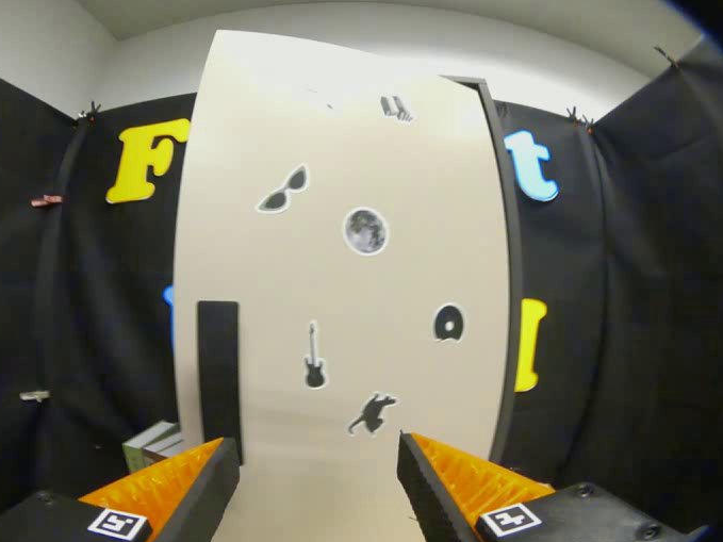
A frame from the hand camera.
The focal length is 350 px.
**please estimate depth for the spot at pixel (135,389)
(in cm) No need to be exact.**
about 69 centimeters

**When you look at this picture and think about how far things are from the camera, which would you say is nearer, the spot at pixel (607,280) or the spot at pixel (91,137)?**
the spot at pixel (91,137)

**depth from camera for the spot at pixel (137,194)
(in cm) No need to be exact.**
about 76 centimeters

**Between the spot at pixel (454,497) and the spot at pixel (540,474), which is at greater depth?**
the spot at pixel (540,474)

**Depth estimate for the spot at pixel (466,521), please. (in cm) No need to be exact.**
about 7 centimeters

